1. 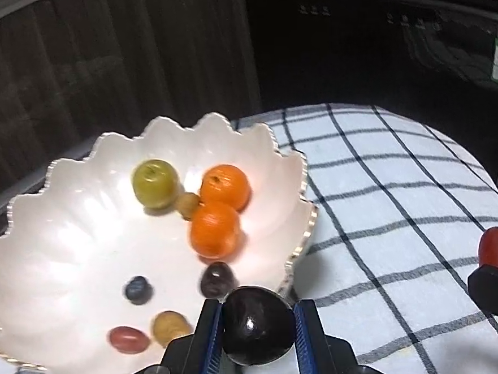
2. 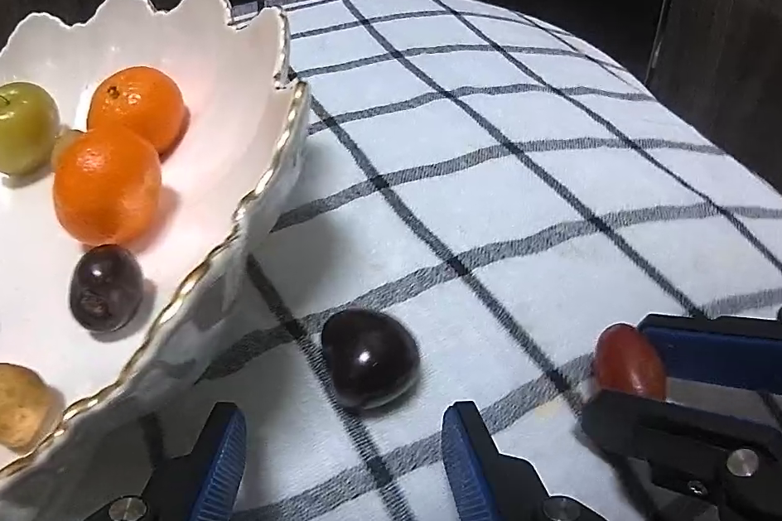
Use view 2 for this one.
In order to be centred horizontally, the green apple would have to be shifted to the right.
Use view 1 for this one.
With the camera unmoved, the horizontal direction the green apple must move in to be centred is right.
